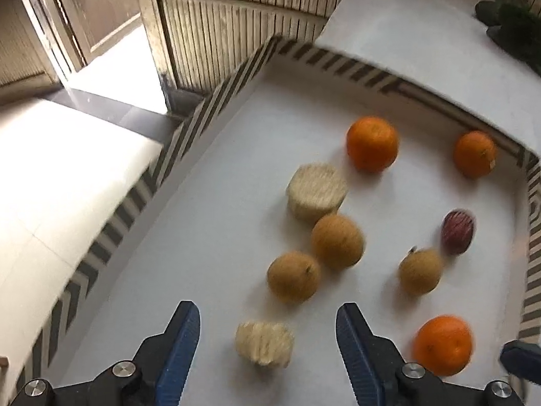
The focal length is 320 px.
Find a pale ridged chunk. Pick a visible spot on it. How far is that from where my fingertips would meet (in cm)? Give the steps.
Where the fingertips would meet: at (266, 318), depth ≈ 13.1 cm
Pale ridged chunk: at (264, 342), depth ≈ 12.7 cm
Forward = object depth − fingertip depth = 12.7 − 13.1 = -0.4 cm
Right of the fingertips ≈ -0.1 cm
Down from the fingertips ≈ 1.0 cm
Total distance = √(forward² + right² + down²) = √((-0.4)² + (-0.1)² + 1.0²) = 1.1 cm
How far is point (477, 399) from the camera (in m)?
0.065
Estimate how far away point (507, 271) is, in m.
0.165
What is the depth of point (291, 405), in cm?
13.9
